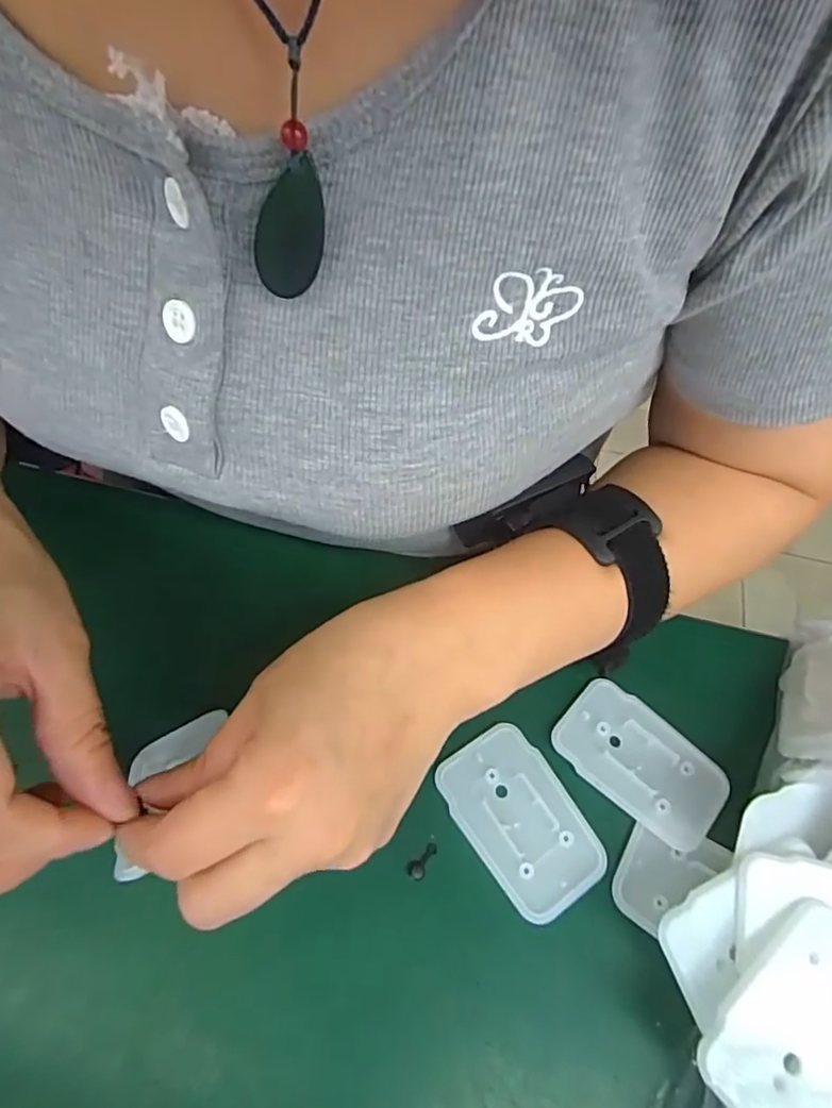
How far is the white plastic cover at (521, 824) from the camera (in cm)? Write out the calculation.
Opposite edges: (466, 744), (577, 900)
Physical size ≈ 7.8 cm
Size in the image = √((577 − 466)² + (900 − 744)²) = 191 px
Focal length ≈ 600 px
Depth = focal length × physical size / size in the image = 600 × 7.8 / 191 = 24.5 cm
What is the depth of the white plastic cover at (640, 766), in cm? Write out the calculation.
Opposite edges: (569, 707), (714, 823)
Physical size ≈ 7.9 cm
Size in the image = √((714 − 569)² + (823 − 707)²) = 186 px
Depth = focal length × physical size / size in the image = 600 × 7.9 / 186 = 25.5 cm
